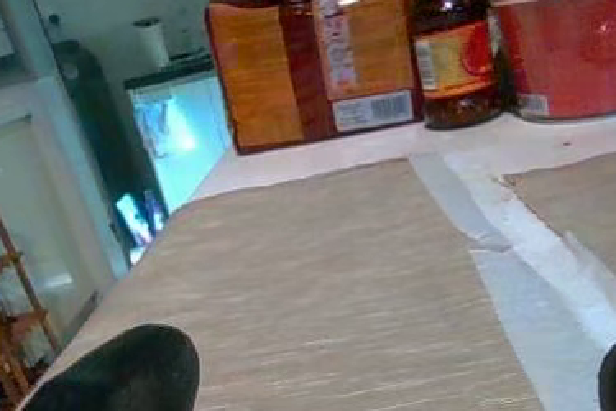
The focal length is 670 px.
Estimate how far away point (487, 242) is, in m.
0.288
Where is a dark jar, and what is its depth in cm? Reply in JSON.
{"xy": [447, 2], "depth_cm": 47.0}
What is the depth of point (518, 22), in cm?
43.8
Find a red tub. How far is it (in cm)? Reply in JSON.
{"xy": [593, 43], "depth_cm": 41.8}
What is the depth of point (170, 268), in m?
0.348
